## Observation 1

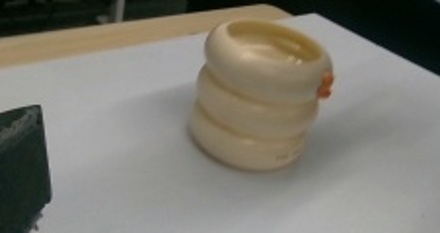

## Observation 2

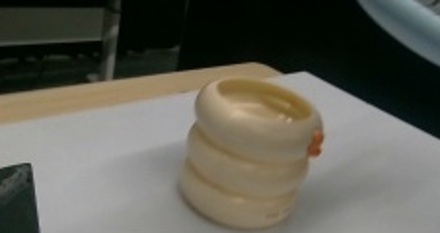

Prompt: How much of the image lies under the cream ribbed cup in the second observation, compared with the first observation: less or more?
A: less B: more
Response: A

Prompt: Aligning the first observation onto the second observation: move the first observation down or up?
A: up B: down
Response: B

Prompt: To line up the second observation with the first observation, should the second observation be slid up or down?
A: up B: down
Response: A

